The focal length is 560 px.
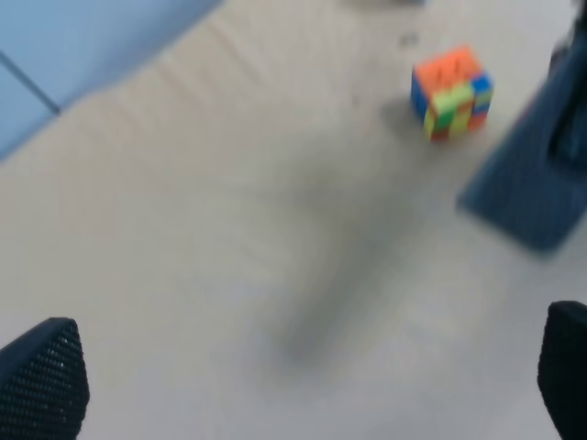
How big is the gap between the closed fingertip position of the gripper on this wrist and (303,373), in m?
0.384

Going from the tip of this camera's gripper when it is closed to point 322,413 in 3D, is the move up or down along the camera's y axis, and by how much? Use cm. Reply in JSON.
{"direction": "down", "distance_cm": 13.4}

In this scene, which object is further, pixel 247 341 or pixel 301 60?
pixel 301 60

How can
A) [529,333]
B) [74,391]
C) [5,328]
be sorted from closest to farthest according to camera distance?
1. [74,391]
2. [529,333]
3. [5,328]

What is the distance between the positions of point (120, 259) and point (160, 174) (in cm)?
9.9

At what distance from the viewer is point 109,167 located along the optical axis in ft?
2.007

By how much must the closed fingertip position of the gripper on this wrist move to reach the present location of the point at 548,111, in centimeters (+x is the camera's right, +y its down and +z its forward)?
(12.1, -8.2, 15.9)

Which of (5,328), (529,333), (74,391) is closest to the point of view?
(74,391)

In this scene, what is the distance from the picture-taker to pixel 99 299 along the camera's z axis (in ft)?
1.804

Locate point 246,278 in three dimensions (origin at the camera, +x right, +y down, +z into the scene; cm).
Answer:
(-4.8, 5.4, 53.3)

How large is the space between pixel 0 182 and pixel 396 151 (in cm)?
43.6

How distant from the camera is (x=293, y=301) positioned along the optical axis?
20.34 inches

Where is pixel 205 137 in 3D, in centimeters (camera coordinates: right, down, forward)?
(-9.8, -9.0, 60.5)

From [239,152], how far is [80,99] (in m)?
0.214

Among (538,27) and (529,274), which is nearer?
(529,274)

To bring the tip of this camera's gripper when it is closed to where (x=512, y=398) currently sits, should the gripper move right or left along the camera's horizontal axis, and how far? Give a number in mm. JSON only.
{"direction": "right", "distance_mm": 170}

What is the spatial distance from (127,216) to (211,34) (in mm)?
240

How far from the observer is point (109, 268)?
562 millimetres

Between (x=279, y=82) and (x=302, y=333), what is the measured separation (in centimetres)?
27.9

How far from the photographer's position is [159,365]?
514mm

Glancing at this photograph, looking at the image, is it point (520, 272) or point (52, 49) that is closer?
point (520, 272)

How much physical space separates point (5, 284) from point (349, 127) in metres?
0.385

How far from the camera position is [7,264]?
0.584 meters

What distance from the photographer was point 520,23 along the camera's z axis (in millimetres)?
591

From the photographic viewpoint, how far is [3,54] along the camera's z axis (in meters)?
0.596

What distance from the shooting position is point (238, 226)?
55.6 cm

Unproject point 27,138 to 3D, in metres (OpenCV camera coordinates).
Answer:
(-0.309, -0.095, 0.651)
